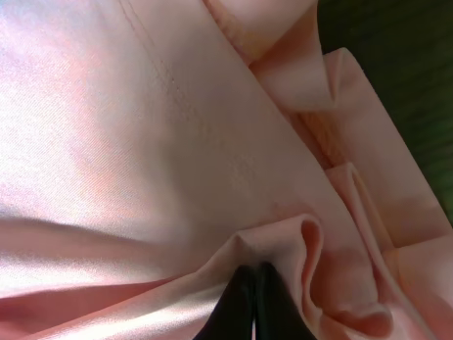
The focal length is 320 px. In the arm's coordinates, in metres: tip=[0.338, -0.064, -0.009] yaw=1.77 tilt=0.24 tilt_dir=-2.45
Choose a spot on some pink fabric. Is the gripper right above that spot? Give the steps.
Pink fabric: at (141, 145)
Where the gripper would land: (256, 282)
Gap right in the picture ≈ -0.034 m
Gap up in the picture ≈ 0.042 m
Picture right, in the arm's axes = (cos(yaw), sin(yaw)) = (cos(1.77), sin(1.77)) = (-0.198, 0.980)
Picture up, in the arm's axes = (-sin(yaw), cos(yaw)) = (-0.980, -0.198)
Move = gap right · picture right + gap up · picture up = -0.034 · (-0.198, 0.980) + 0.042 · (-0.980, -0.198) = (-0.034, -0.042) m
Goal = tip + move = (0.338, -0.064) + (-0.034, -0.042) = (0.304, -0.106) m
Distance to move = √((-0.034)² + (-0.042)²) = 0.054 m
Lined up (within 0.02 m)? 0.054 ≥ 0.02, so no
